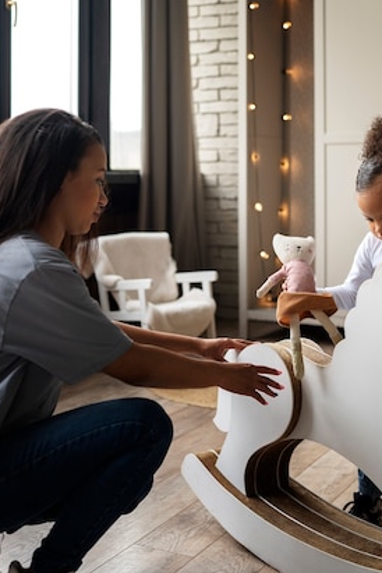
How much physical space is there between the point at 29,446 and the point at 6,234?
44 centimetres

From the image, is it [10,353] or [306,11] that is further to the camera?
[306,11]

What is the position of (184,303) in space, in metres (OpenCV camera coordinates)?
(-0.03, 0.09, 5.24)

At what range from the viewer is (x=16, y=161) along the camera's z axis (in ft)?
6.74

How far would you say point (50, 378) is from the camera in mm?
2119

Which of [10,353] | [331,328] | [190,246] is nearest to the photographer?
[10,353]

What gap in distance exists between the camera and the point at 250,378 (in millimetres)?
2175

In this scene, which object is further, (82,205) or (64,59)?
(64,59)

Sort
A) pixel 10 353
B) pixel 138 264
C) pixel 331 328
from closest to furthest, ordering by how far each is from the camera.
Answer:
pixel 10 353 → pixel 331 328 → pixel 138 264

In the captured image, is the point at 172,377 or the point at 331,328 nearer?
the point at 172,377

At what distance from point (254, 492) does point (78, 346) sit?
0.96m

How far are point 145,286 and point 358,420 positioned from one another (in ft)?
9.28

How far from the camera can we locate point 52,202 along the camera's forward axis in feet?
6.86

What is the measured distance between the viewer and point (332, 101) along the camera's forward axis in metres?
5.88

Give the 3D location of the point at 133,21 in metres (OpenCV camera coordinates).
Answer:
(-0.37, -1.71, 6.38)

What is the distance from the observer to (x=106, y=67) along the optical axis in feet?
20.0

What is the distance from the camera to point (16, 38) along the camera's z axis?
5.35 metres

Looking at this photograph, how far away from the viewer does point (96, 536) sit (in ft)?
6.94

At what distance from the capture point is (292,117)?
6.51 metres

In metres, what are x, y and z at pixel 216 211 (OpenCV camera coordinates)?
(0.17, -0.51, 6.69)

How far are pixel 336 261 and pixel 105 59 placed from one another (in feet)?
6.16

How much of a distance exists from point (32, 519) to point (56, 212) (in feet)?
2.16

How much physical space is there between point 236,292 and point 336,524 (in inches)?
167
